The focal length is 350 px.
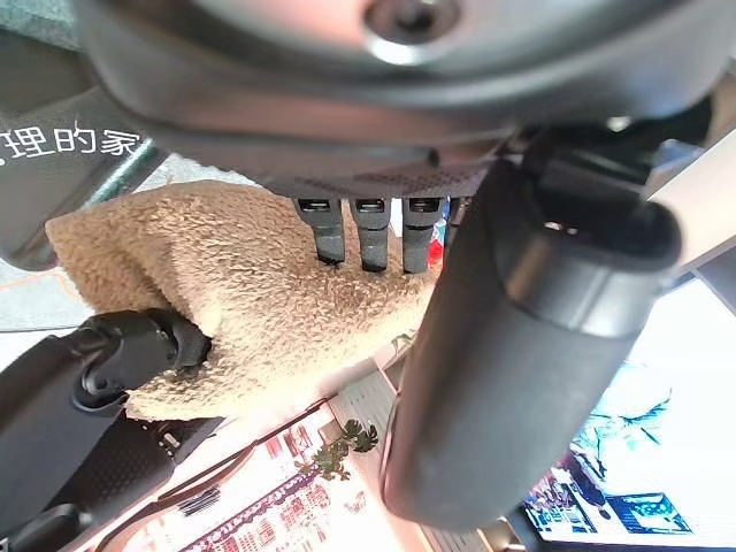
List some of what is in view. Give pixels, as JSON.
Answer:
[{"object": "cloth", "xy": [229, 300]}]

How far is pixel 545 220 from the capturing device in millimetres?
52

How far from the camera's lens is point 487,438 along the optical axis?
0.067 meters

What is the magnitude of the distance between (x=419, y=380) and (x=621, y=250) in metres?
0.043

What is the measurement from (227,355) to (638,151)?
162 millimetres

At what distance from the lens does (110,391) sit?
14.0 centimetres

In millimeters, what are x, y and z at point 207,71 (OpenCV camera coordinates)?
(-25, -30, 48)

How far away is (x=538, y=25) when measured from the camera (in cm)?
4.1

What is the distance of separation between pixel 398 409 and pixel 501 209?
0.052 metres

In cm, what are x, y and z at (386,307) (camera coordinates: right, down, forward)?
(0.1, 0.8, 15.6)

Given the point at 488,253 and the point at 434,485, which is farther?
the point at 434,485

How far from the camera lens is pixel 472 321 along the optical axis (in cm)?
6.0

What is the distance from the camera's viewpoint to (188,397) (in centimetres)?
15.9

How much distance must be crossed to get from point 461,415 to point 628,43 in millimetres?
60

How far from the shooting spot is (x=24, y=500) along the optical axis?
12.9 centimetres

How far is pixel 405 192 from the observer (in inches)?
3.50

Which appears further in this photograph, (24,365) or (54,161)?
(54,161)
